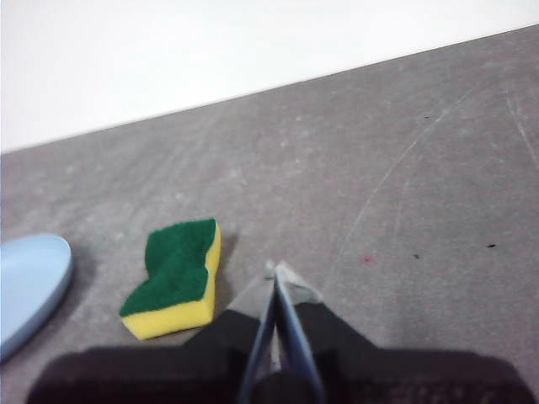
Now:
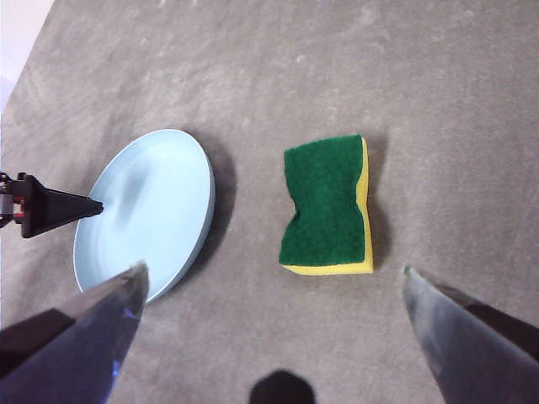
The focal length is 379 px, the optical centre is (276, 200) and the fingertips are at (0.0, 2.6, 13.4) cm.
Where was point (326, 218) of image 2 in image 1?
[175, 270]
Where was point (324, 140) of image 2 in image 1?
[185, 222]
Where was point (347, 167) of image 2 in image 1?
[200, 238]
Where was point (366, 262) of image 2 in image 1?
[205, 302]
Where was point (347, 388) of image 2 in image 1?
out of view
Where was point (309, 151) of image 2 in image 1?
[171, 229]
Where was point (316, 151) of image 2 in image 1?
[176, 229]
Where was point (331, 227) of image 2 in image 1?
[178, 276]
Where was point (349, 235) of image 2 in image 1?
[193, 280]
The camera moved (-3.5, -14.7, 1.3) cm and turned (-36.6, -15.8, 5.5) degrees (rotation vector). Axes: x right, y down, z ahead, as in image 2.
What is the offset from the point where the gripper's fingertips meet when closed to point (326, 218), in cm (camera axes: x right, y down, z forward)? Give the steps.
In image 1: (175, 270)
Lens distortion: small
With the camera's turn undone = (175, 270) rotated by (36.6, 15.8, -5.5) degrees = (276, 20)
Shift in y = 20 - 218 = -198 px
Pixels from centre = 20 - 200 = -180 px
Depth = (focal length · move down - pixels from centre · move ahead) / shift = (379 · (-14.7) - (-180) · 1.3) / (-198) = (-5571.3 - (-234)) / (-198) = -5337.3 / (-198) = 27.0 cm
Right of the camera = (x - centre x) · depth / focal length = (326 - 276) · 27.0 / 379 = 3.6 cm
Down from the camera = (y - centre y) · depth / focal length = (218 - 200) · 27.0 / 379 = 1.3 cm
Offset = (right, down, depth) - fingertips = (3.6, 1.3, 27.0) - (0.0, 2.6, 13.4) = (3.6, -1.3, 13.6) cm
Between the fingers? no
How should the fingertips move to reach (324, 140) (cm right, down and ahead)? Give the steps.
In image 1: (185, 222)
Lens distortion: small
With the camera's turn undone = (185, 222) rotated by (36.6, 15.8, -5.5) degrees = (278, -41)
Shift in y = -41 - 140 = -181 px
Pixels from centre = -41 - 200 = -241 px
Depth = (focal length · move down - pixels from centre · move ahead) / shift = (379 · (-14.7) - (-241) · 1.3) / (-181) = (-5571.3 - (-313.3)) / (-181) = -5258 / (-181) = 29.0 cm
Right of the camera = (x - centre x) · depth / focal length = (324 - 276) · 29.0 / 379 = 3.7 cm
Down from the camera = (y - centre y) · depth / focal length = (140 - 200) · 29.0 / 379 = -4.6 cm
Offset = (right, down, depth) - fingertips = (3.7, -4.6, 29.0) - (0.0, 2.6, 13.4) = (3.7, -7.2, 15.6) cm
Between the fingers? no
